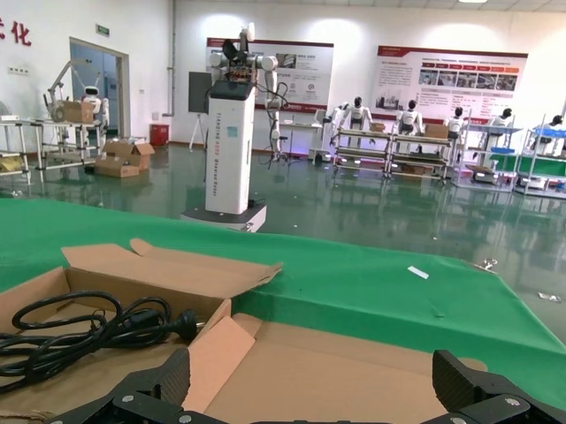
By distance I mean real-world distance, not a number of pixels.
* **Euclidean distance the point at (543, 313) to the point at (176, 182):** 401.2cm
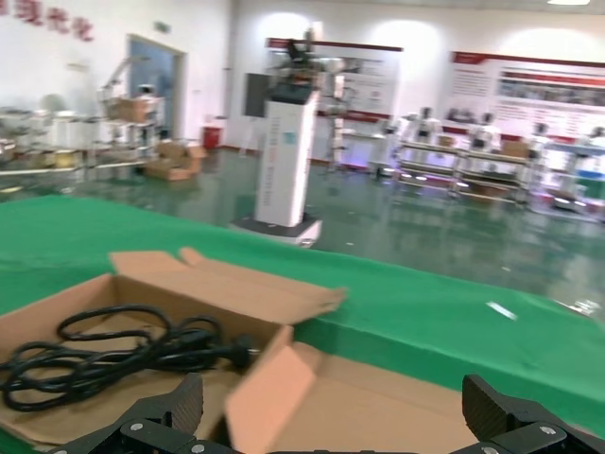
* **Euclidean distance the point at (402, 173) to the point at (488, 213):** 156.5cm
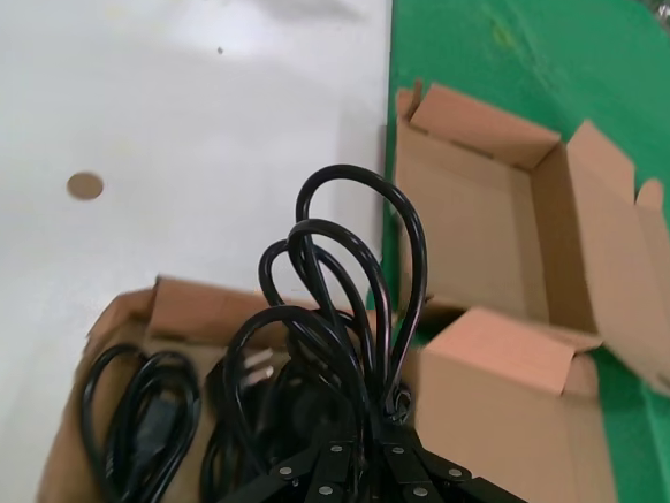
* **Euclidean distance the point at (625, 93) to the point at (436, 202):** 47.7cm
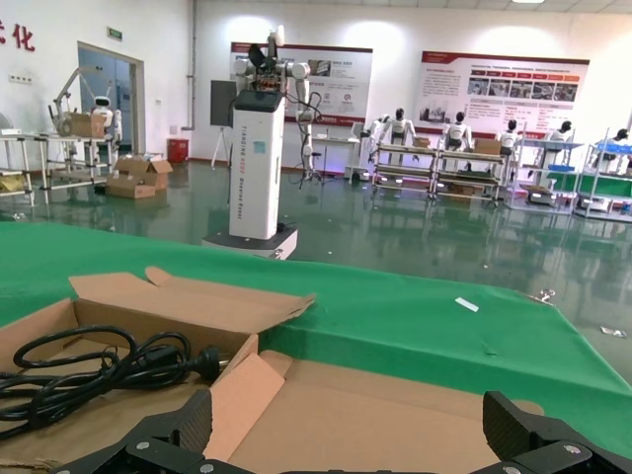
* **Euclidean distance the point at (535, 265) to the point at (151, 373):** 367.4cm
